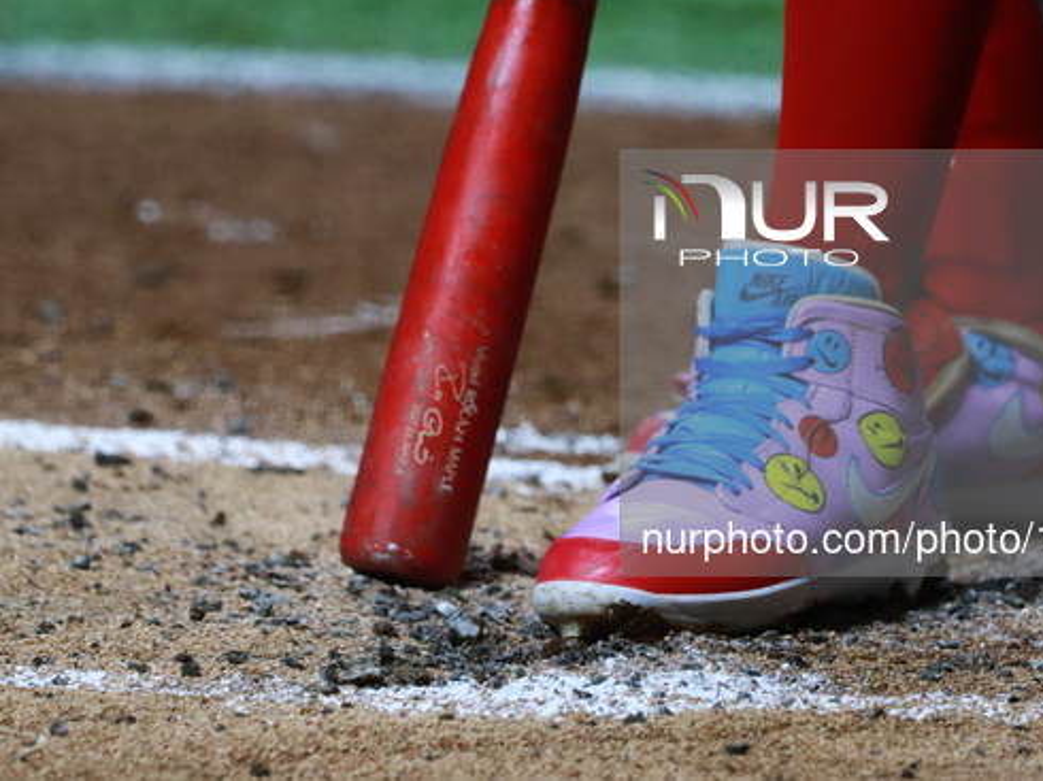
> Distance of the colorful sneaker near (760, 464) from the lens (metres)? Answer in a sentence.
Seen from the camera, the colorful sneaker near (760, 464) lies at a depth of 1.42 meters.
